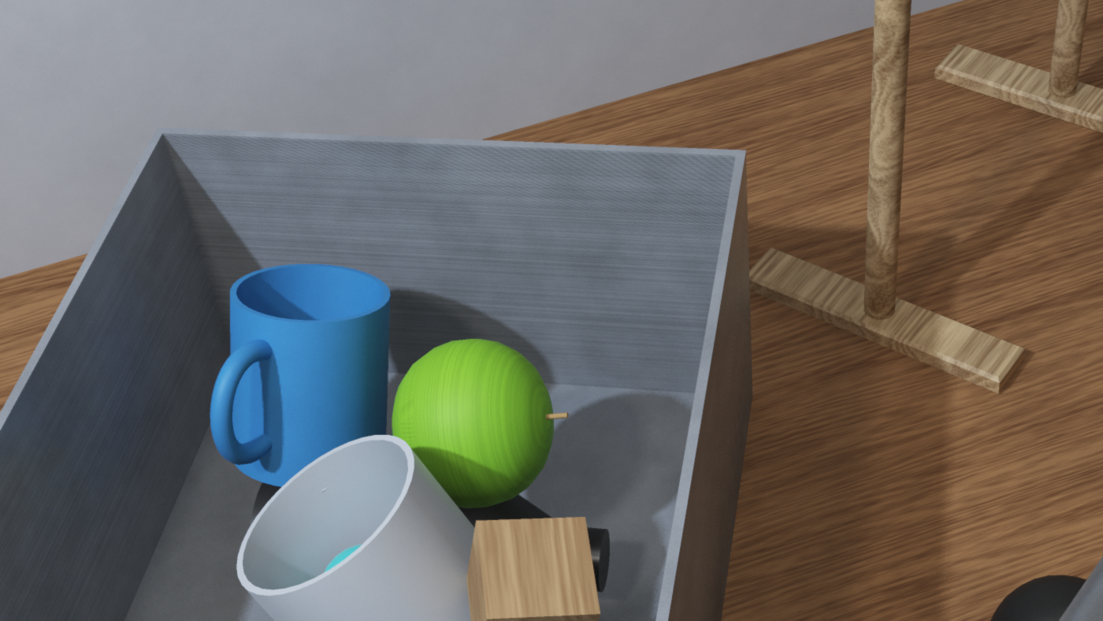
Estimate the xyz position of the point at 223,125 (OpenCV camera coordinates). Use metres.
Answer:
(-0.200, -0.113, 1.053)

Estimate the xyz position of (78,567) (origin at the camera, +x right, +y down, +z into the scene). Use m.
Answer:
(-0.223, 0.121, 0.813)

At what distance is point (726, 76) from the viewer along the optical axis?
1147mm

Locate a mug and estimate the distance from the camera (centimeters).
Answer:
(341,518), 77.2 centimeters

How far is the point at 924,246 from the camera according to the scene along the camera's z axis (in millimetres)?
1010

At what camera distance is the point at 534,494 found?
0.899 meters

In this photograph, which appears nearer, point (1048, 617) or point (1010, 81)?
point (1048, 617)

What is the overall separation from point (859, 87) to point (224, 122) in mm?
408

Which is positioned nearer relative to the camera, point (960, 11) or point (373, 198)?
point (373, 198)

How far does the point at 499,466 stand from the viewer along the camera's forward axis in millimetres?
772

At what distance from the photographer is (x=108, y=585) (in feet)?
2.775

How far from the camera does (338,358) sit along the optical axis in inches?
31.72

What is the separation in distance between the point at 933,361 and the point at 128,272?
426 millimetres

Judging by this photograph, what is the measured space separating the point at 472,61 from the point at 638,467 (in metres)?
0.312

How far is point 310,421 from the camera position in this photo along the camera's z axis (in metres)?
0.814

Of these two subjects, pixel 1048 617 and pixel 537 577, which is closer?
pixel 537 577

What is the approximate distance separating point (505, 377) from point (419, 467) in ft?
0.258

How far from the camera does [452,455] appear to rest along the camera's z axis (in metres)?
0.768
